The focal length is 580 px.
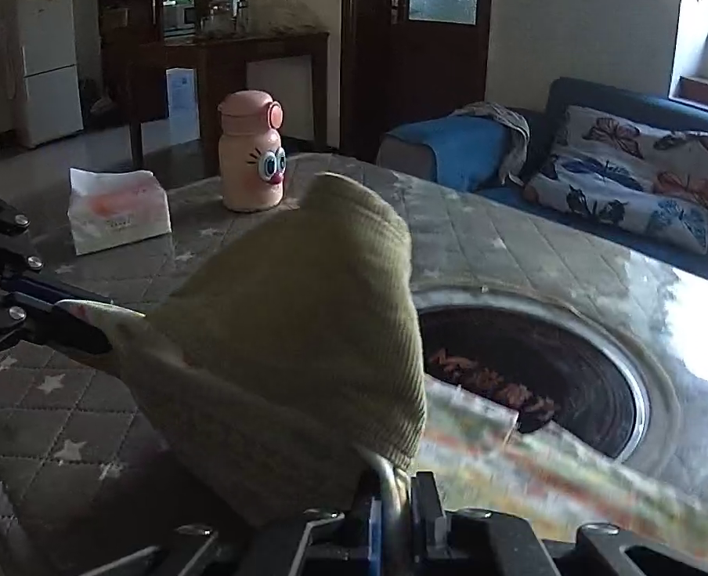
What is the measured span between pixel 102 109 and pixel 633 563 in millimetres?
5205

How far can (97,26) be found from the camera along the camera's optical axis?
4.436 metres

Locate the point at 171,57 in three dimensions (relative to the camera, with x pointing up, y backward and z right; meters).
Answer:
(1.220, -2.780, -0.966)

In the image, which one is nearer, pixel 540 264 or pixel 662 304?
pixel 662 304

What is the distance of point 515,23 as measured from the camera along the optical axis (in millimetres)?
2106

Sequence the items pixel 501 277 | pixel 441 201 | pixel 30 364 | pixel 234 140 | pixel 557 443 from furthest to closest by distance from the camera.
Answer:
pixel 441 201
pixel 234 140
pixel 501 277
pixel 30 364
pixel 557 443

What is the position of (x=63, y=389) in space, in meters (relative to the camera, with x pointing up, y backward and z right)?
(-0.076, -0.424, -0.237)

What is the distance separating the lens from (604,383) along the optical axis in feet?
1.415

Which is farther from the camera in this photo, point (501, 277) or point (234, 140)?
point (234, 140)

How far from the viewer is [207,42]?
259.5 cm

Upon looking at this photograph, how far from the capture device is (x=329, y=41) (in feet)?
9.326

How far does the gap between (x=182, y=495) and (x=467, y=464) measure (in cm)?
17.5

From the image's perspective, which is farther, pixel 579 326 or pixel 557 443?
pixel 579 326

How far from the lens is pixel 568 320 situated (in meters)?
0.516

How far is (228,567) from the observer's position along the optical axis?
0.079m

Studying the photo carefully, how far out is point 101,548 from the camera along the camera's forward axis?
29.1cm

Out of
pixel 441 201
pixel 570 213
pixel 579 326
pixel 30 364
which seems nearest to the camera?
pixel 30 364

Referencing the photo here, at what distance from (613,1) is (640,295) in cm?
176.5

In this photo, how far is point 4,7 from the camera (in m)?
3.913

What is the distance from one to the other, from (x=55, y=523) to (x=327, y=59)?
2909 mm

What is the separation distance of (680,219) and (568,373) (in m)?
1.376

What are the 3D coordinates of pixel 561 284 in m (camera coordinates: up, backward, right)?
(0.007, -0.579, 0.215)

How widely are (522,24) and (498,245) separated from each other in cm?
181.7
